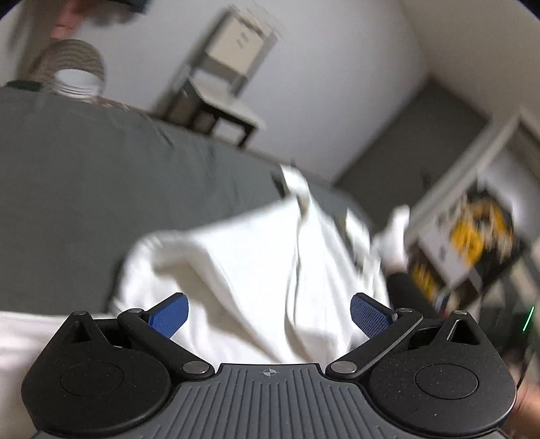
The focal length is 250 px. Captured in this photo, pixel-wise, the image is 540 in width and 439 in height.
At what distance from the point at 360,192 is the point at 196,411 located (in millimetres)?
2592

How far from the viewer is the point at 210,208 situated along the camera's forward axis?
0.328 m

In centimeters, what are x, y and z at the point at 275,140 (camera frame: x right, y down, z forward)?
(5.4, -75.8, 194.8)

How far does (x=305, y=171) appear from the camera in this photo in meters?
2.400

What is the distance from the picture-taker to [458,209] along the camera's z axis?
1654mm

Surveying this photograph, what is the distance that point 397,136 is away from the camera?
85.57 inches

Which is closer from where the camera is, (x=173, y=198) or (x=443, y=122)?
(x=173, y=198)

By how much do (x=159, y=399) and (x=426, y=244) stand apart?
2.243m

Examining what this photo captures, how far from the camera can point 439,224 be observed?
5.800ft

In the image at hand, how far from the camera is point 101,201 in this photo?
8.40 inches

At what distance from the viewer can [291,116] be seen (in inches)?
71.28

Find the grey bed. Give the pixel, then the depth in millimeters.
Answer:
[84,176], 216 millimeters

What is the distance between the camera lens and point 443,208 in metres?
1.751

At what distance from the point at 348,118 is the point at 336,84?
0.415 m

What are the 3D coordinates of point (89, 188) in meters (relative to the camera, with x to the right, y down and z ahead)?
(-0.187, -0.048, 0.212)

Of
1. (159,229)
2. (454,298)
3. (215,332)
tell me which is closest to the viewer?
(215,332)

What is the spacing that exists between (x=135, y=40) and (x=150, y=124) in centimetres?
111.4

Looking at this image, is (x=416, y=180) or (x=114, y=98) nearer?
(x=114, y=98)

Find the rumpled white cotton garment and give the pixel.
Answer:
(257, 270)
